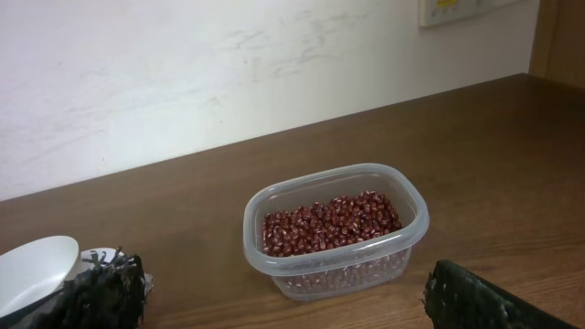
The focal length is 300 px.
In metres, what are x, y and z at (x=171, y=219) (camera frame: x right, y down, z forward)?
(-0.177, 0.084, 0.441)

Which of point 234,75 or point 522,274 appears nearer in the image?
point 522,274

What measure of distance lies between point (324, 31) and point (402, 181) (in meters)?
0.38

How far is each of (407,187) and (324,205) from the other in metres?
0.09

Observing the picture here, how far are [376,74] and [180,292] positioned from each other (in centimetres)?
51.9

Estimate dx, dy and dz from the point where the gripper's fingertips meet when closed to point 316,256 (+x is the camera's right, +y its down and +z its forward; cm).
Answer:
(2.1, 3.7, 13.5)

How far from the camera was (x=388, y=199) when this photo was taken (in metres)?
0.30

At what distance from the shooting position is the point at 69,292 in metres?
0.07

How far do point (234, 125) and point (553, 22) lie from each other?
0.65m

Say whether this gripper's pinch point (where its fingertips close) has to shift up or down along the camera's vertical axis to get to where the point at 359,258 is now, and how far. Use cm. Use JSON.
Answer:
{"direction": "down", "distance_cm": 3.8}

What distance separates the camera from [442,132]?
1.618ft

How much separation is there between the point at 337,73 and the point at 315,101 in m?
0.07

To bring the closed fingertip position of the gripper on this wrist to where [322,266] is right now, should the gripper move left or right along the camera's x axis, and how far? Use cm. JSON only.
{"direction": "right", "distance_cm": 2.5}

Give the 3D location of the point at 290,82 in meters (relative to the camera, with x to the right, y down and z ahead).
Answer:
(0.001, -0.161, 0.590)

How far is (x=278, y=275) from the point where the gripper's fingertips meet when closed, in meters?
0.15

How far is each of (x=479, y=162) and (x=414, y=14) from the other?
1.058ft

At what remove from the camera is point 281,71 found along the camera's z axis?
22.77 inches

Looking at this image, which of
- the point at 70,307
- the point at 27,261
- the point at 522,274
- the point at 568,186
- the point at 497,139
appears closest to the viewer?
the point at 70,307

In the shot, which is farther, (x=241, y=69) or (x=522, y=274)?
(x=241, y=69)

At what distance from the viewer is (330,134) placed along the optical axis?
22.44 inches

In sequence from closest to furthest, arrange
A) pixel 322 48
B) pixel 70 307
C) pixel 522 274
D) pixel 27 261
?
pixel 70 307 < pixel 522 274 < pixel 27 261 < pixel 322 48

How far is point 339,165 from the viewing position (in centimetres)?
47.1

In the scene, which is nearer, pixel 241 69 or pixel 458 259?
pixel 458 259

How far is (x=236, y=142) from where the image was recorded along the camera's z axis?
0.63m

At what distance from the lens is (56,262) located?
1.021 feet

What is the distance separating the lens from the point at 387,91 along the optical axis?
0.62 metres

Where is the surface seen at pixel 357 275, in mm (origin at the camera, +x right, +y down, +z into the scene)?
(59, 97, 256)
